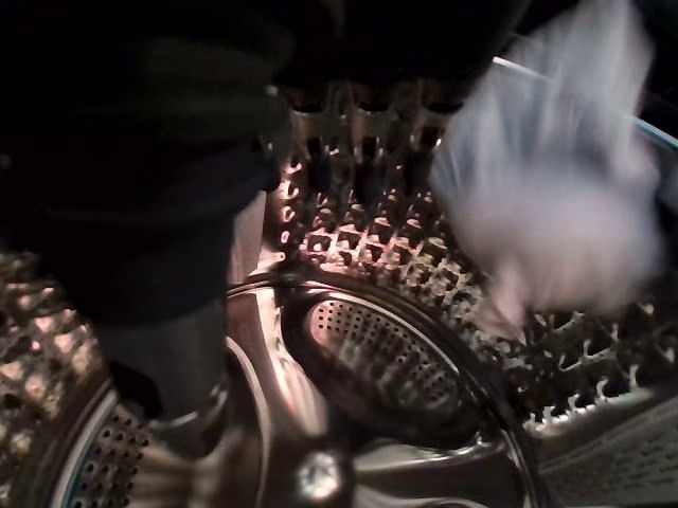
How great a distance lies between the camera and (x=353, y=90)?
0.332ft

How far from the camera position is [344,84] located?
0.316 ft

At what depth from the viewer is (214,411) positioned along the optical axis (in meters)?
0.084

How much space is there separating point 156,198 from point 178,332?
0.091 feet

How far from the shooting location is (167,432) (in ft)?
0.263

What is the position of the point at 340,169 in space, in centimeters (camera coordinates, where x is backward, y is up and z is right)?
(-15.1, 4.5, 0.8)

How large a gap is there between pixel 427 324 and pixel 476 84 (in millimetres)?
421

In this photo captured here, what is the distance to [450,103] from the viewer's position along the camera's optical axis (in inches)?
3.87

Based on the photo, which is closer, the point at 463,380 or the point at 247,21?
the point at 247,21

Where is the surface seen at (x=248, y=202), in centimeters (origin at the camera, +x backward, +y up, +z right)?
(-6.1, 1.2, -1.4)

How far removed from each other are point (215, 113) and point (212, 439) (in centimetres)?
8.0

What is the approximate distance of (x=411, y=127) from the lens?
0.119m

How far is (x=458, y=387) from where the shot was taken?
464mm

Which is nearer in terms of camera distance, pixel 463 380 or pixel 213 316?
pixel 213 316

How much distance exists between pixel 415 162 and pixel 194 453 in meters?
0.126

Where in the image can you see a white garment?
(552, 201)

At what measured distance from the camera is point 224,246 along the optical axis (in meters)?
0.063
